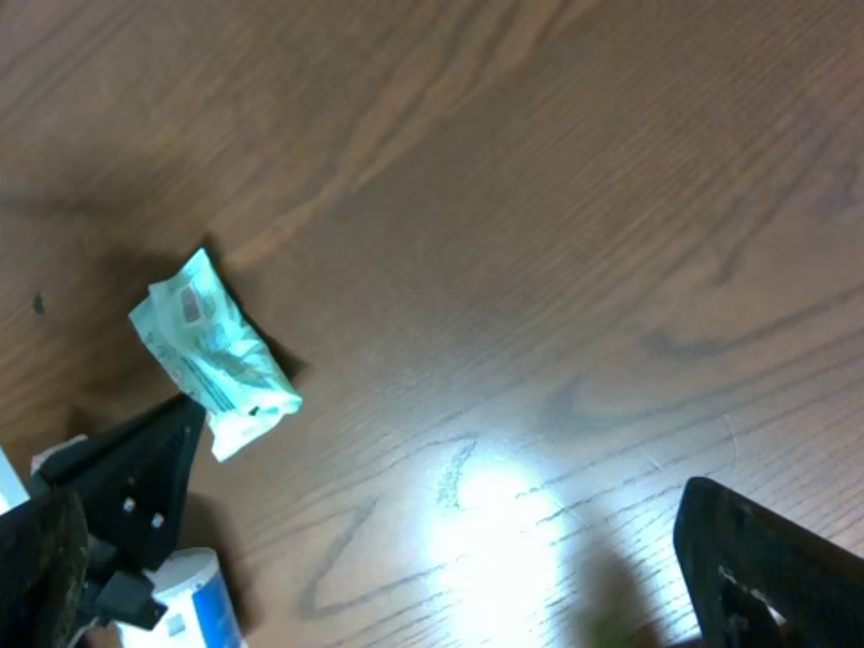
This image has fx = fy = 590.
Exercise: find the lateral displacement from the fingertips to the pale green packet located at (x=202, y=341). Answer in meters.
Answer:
Just about 0.117m to the left.
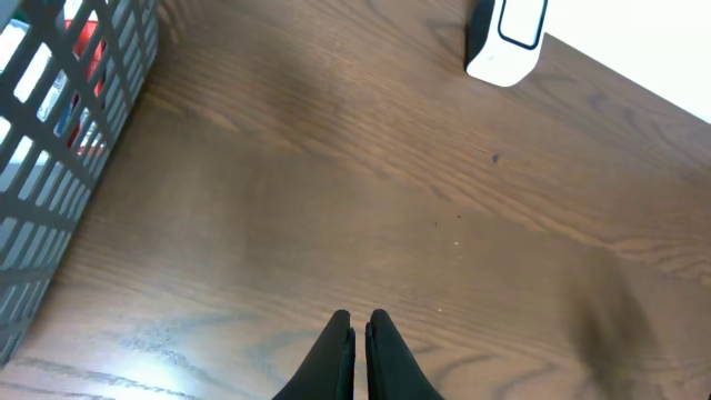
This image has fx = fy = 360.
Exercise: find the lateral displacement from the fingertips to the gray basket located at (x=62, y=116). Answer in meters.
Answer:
Just about 0.152m to the left.
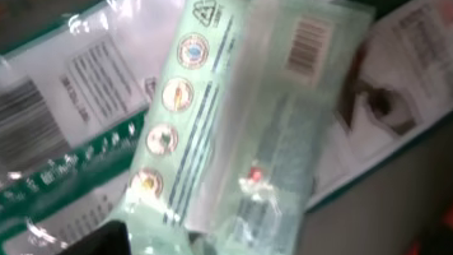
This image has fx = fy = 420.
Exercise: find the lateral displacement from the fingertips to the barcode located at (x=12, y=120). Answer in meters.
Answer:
Just about 0.114m to the left.
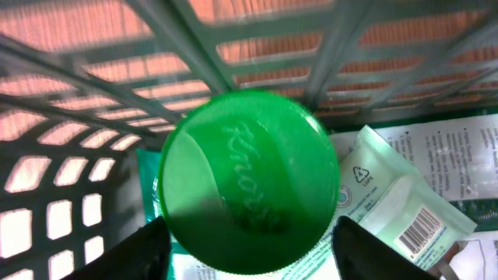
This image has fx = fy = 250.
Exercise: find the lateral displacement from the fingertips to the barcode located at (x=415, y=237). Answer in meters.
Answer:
Just about 0.097m to the right.
